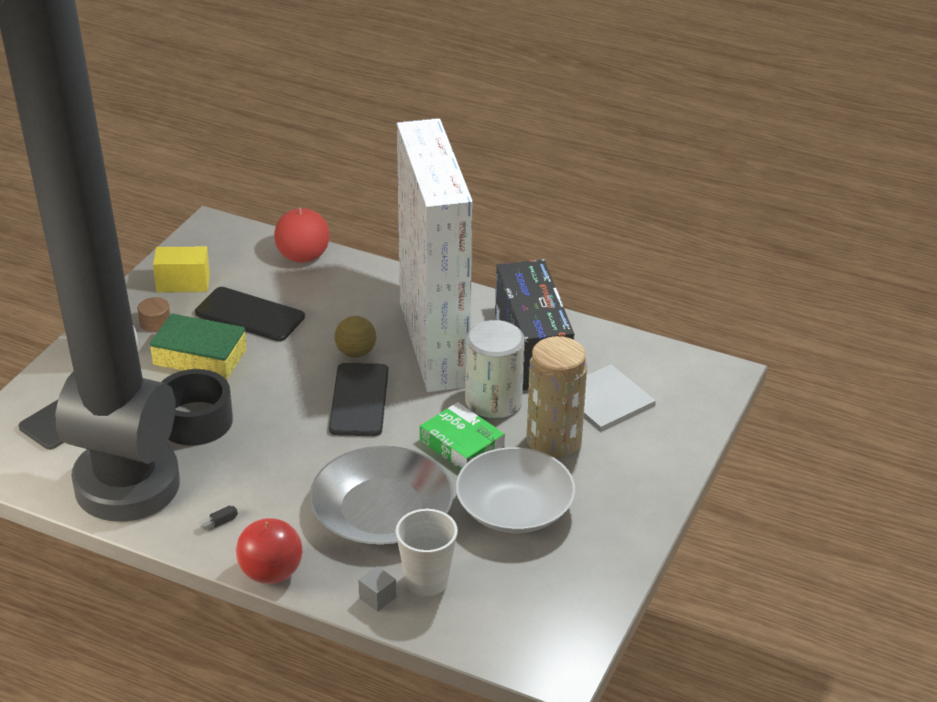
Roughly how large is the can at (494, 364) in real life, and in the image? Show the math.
Actual span ≈ 12.6 cm
Endpoints: (493, 418), (495, 320)
Span in the image = √((495 − 493)² + (418 − 320)²) = 98 px
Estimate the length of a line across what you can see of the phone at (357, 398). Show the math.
Actual span ≈ 6.7 cm
Endpoints: (333, 396), (384, 402)
Span in the image = √((384 − 333)² + (402 − 396)²) = 51 px
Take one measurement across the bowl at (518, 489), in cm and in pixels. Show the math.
Actual span ≈ 14.3 cm
Endpoints: (456, 489), (575, 489)
Span in the image = 575 − 456 = 119 px
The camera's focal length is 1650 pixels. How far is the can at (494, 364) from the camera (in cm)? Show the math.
Distance = focal length × actual span ÷ span in the image = 1650 × 12.6 ÷ 98 = 212.1 cm
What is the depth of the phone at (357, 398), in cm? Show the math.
Distance = focal length × actual span ÷ span in the image = 1650 × 6.7 ÷ 51 = 216.8 cm
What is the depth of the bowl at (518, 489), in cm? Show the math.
Distance = focal length × actual span ÷ span in the image = 1650 × 14.3 ÷ 119 = 198.3 cm
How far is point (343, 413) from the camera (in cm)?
213.0
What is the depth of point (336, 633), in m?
1.864
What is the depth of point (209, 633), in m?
2.650
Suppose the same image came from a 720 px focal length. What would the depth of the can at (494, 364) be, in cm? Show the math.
Distance = focal length × actual span ÷ span in the image = 720 × 12.6 ÷ 98 = 92.6 cm
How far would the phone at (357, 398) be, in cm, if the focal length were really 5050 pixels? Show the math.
Distance = focal length × actual span ÷ span in the image = 5050 × 6.7 ÷ 51 = 663.4 cm
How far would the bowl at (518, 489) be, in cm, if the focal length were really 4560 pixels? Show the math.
Distance = focal length × actual span ÷ span in the image = 4560 × 14.3 ÷ 119 = 548.0 cm
